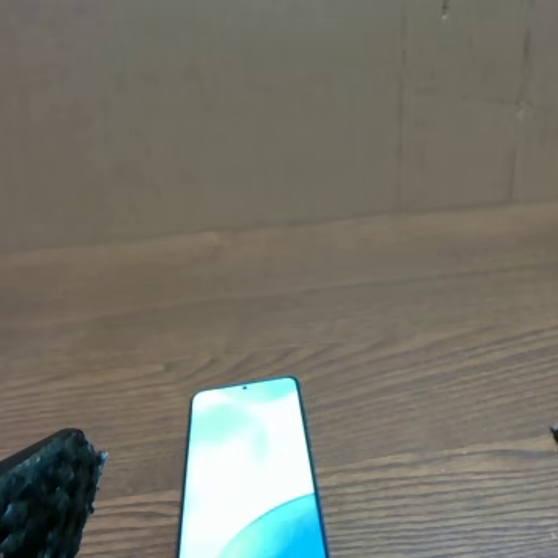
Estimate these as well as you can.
Q1. How far do the fingertips need to slide left or right to match up with the phone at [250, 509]? Measure in mm.
A1. 47 millimeters to the left.

Q2. Is the gripper going to be short of the phone even after moving 60 millimeters in the direction it points?
A2. Yes.

Q3. For the gripper to line up with the phone, what vertical move in the tool frame is needed? Measure in mm.
A3. 158 millimeters down.

